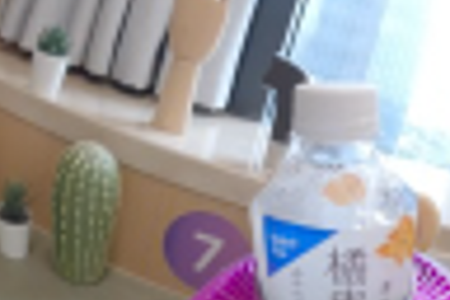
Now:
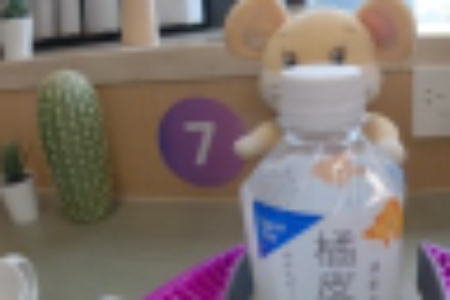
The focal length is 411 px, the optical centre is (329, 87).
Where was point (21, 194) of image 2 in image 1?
[16, 233]
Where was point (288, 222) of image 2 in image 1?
moved
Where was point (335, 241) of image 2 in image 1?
moved
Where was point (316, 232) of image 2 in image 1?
moved
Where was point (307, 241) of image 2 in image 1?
moved
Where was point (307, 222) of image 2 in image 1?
moved
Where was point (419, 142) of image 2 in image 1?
out of view
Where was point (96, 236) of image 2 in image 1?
out of view
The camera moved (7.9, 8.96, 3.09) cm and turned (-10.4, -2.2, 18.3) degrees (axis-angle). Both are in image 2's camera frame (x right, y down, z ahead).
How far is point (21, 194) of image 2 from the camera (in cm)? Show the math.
Same point in image 1: (16, 233)
Lens distortion: too large to triangulate
Depth ≈ 39.4 cm
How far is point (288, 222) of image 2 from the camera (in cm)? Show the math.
Same point in image 1: it moved, so can't triangulate
Depth ≈ 12.9 cm
